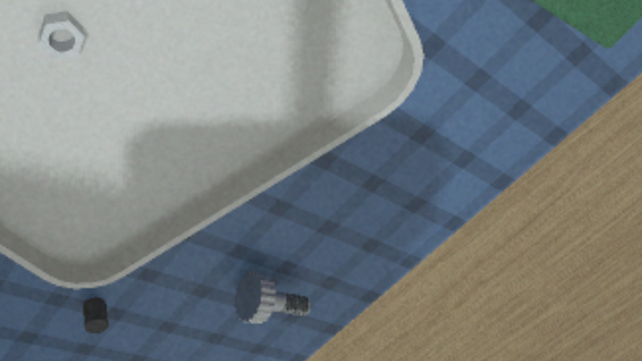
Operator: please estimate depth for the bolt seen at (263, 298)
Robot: Around 472 millimetres.
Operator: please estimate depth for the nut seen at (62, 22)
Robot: Around 306 millimetres.
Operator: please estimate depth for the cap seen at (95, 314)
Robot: Around 449 millimetres.
